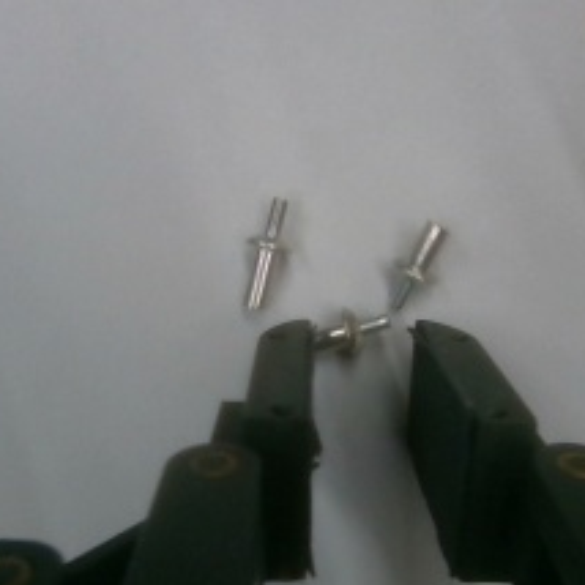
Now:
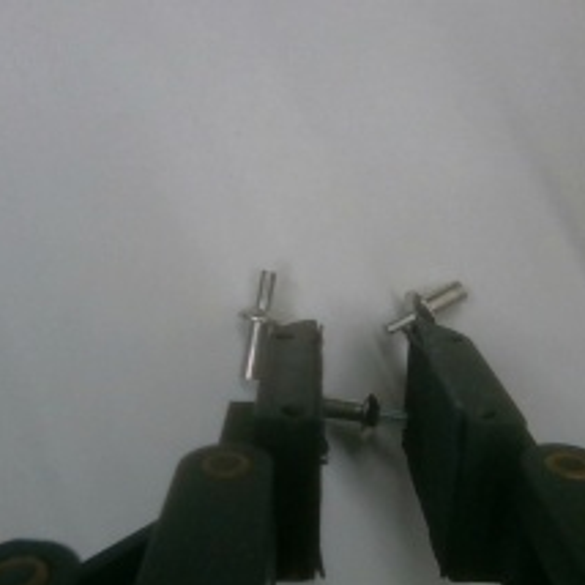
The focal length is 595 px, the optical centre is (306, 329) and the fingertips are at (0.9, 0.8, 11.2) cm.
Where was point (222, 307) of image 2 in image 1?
[229, 237]
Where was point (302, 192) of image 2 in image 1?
[317, 127]
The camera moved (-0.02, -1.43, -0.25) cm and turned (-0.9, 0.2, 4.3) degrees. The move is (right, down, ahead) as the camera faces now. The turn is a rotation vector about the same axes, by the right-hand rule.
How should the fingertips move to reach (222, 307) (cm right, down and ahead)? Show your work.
In image 1: (229, 237)
Lens distortion: small
Without the rotation = (229, 237) rotated by (0.9, -0.2, -4.3) degrees = (220, 234)
Parallax in y = 234 − 307 = -73 px
Pixels from centre = 234 − 329 = -95 px
Depth = (focal length × move down − pixels from centre × move ahead) / parallax = (595 × (-1.43) − (-95) × (-0.25)) / (-73) = (-850.85 − 23.75) / (-73) = -874.6 / (-73) = 12.0 cm
Right of the camera = (x − centre x) × depth / focal length = (222 − 306) × 12.0 / 595 = -1.7 cm
Down from the camera = (y − centre y) × depth / focal length = (307 − 329) × 12.0 / 595 = -0.4 cm
Offset = (right, down, depth) − fingertips = (-1.7, -0.4, 12.0) − (0.9, 0.8, 11.2) = (-2.6, -1.2, 0.8) cm
Between the fingers? maybe
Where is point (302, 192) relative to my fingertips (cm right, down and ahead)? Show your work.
In image 1: (317, 127)
Lens distortion: small
Without the rotation = (317, 127) rotated by (0.9, -0.2, -4.3) degrees = (299, 116)
Parallax in y = 116 − 192 = -76 px
Pixels from centre = 116 − 329 = -213 px
Depth = (focal length × move down − pixels from centre × move ahead) / parallax = (595 × (-1.43) − (-213) × (-0.25)) / (-76) = (-850.85 − 53.25) / (-76) = -904.1 / (-76) = 11.9 cm
Right of the camera = (x − centre x) × depth / focal length = (302 − 306) × 11.9 / 595 = -0.1 cm
Down from the camera = (y − centre y) × depth / focal length = (192 − 329) × 11.9 / 595 = -2.7 cm
Offset = (right, down, depth) − fingertips = (-0.1, -2.7, 11.9) − (0.9, 0.8, 11.2) = (-1.0, -3.5, 0.7) cm
Between the fingers? no
